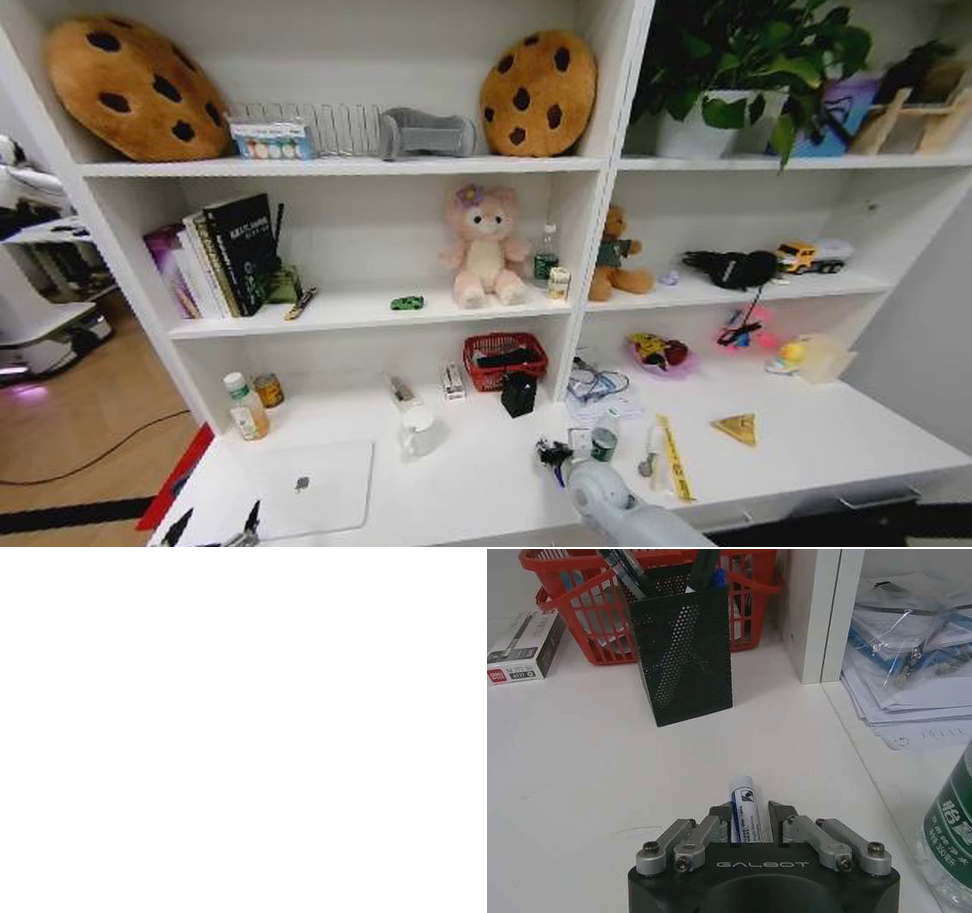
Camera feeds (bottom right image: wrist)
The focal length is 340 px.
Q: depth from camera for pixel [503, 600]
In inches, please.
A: Approximately 18.7in.
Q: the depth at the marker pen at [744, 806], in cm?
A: I'd estimate 21.3cm.
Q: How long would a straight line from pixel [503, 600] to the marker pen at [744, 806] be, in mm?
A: About 479mm, straight-line.
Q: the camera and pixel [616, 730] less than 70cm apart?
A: Yes
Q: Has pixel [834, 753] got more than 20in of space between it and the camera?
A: No
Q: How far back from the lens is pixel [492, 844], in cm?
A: 22.0cm or so.
